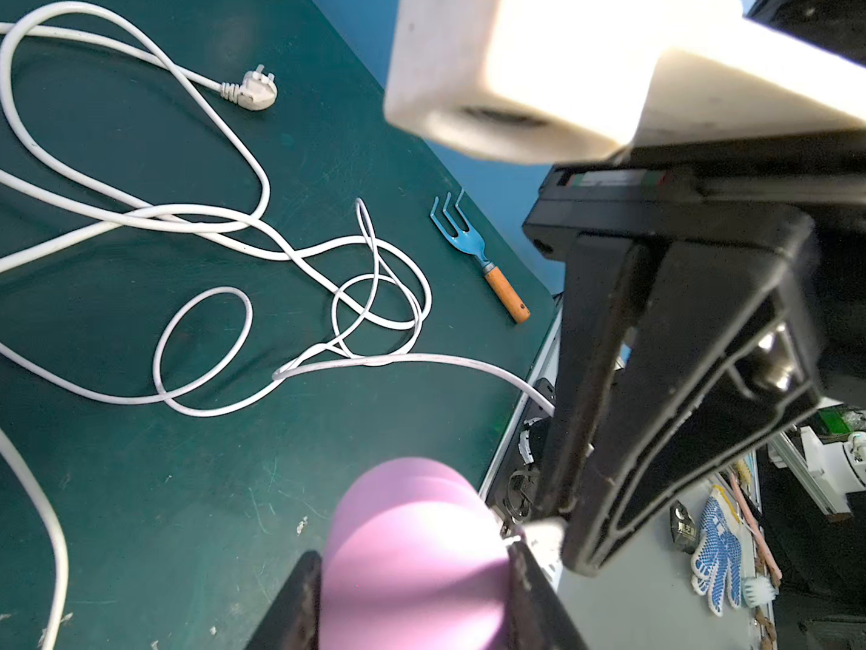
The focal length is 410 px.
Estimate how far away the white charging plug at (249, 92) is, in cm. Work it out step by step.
Actual span ~ 4.6 cm
Opposite edges: (233, 101), (273, 81)
Span in pixels = sqrt((273 - 233)**2 + (101 - 81)**2) = 45 px
Distance from the camera = focal length * actual span / span in pixels = 410 * 4.6 / 45 = 41.9 cm
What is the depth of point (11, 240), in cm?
26.7
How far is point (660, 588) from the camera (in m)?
0.53
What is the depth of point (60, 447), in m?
0.24
